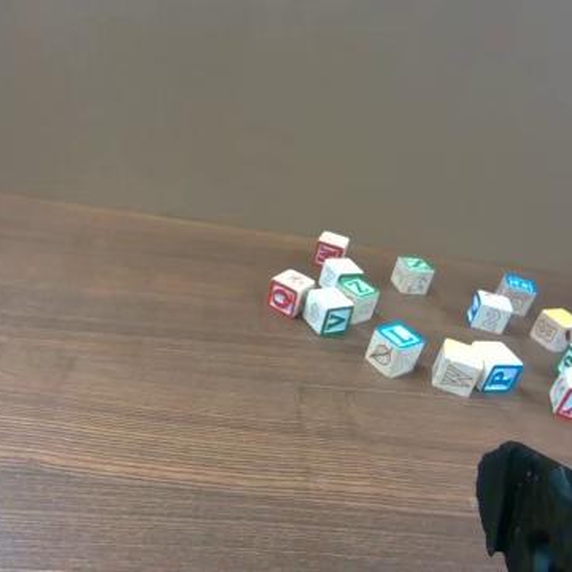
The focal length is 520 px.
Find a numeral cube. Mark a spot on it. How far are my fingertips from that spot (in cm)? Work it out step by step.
Where the fingertips would meet: pixel (239, 469), depth ≈ 9.5 cm
Numeral cube: pixel (396, 342), depth ≈ 40.5 cm
Ahead = object depth − fingertip depth = 40.5 − 9.5 = 31.0 cm
Right of the fingertips ≈ 12.0 cm
Down from the fingertips ≈ 1.0 cm
Straight-line distance = √(ahead² + right² + down²) = √(31.0² + 12.0² + 1.0²) = 33.3 cm
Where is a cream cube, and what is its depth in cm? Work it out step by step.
Location: (456, 371)
Edges: (449, 390), (466, 345)
Size in pixels = √((466 − 449)² + (390 − 345)²) = 48 px
True size ≈ 3.8 cm
Distance = focal length × true size / size in pixels = 520 × 3.8 / 48 = 41.2 cm
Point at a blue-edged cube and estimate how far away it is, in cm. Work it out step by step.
Location: (502, 364)
Edges: (497, 342), (497, 391)
Size in pixels = 391 − 342 = 49 px
True size ≈ 4.0 cm
Distance = focal length × true size / size in pixels = 520 × 4.0 / 49 = 42.4 cm
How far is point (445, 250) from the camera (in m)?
0.650
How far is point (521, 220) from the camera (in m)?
0.632
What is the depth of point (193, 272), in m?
0.507
